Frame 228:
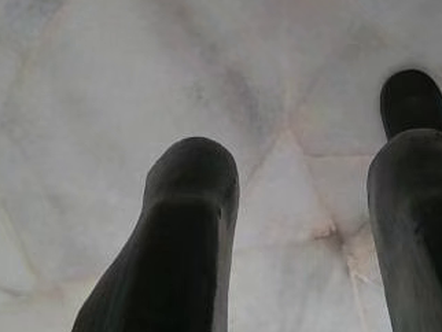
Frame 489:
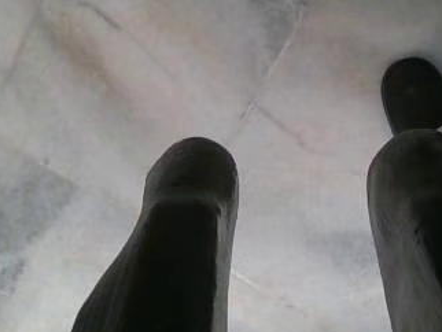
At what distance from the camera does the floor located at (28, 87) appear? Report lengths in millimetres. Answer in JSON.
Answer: {"estimate_mm": 669}
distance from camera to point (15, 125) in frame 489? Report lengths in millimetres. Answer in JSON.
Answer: {"estimate_mm": 685}
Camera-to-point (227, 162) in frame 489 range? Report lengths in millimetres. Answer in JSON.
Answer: {"estimate_mm": 99}
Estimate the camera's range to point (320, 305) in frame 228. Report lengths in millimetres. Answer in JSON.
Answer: {"estimate_mm": 641}
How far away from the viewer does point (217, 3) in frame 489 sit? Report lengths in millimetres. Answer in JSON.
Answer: {"estimate_mm": 595}
